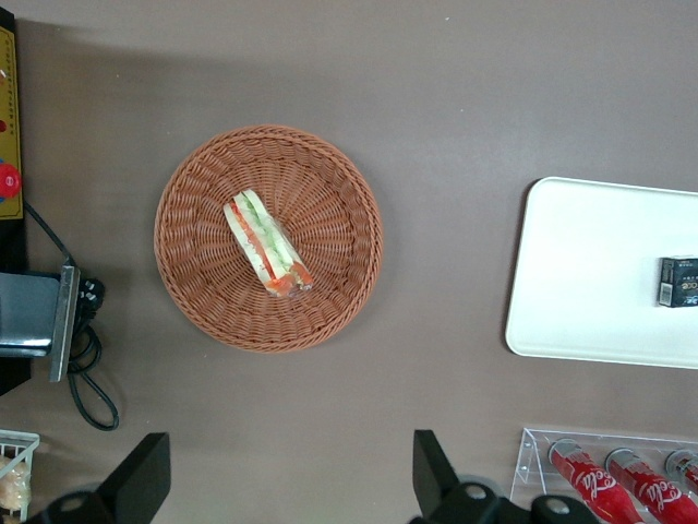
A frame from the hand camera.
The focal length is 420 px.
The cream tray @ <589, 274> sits 62.5 cm from the camera.
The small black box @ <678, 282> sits 60.8 cm from the camera.
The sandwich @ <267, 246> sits 49.7 cm from the camera.
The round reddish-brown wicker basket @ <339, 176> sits 54.7 cm from the camera.
